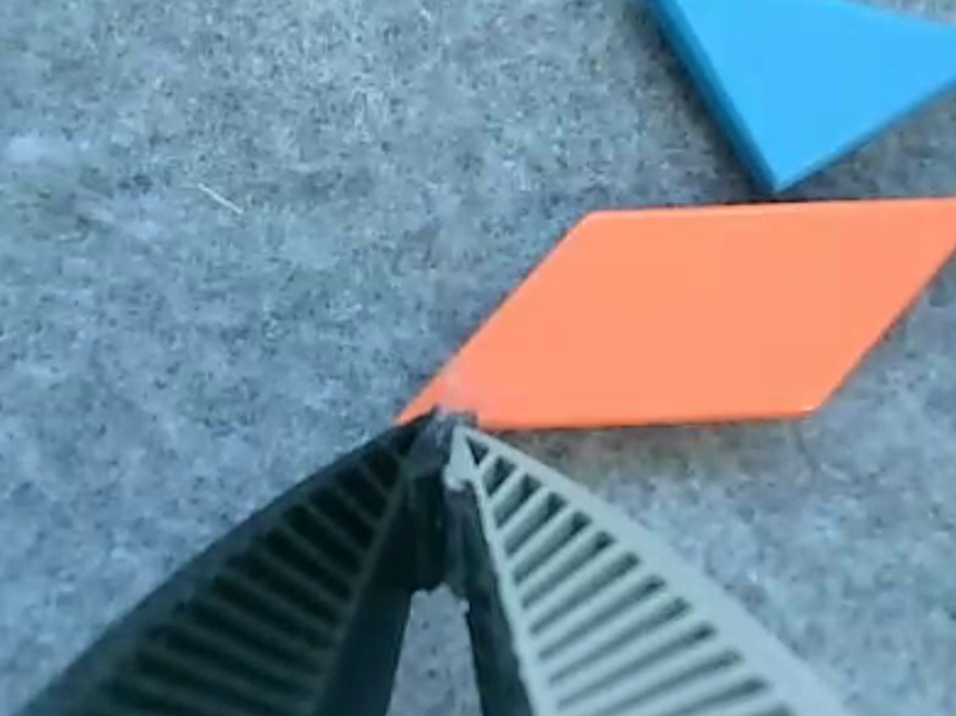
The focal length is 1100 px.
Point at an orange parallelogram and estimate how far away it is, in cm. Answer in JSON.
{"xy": [666, 316], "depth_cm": 12.7}
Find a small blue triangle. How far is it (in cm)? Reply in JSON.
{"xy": [800, 74], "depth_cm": 13.0}
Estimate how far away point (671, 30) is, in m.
0.133
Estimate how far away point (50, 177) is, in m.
0.138
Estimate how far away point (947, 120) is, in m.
0.139
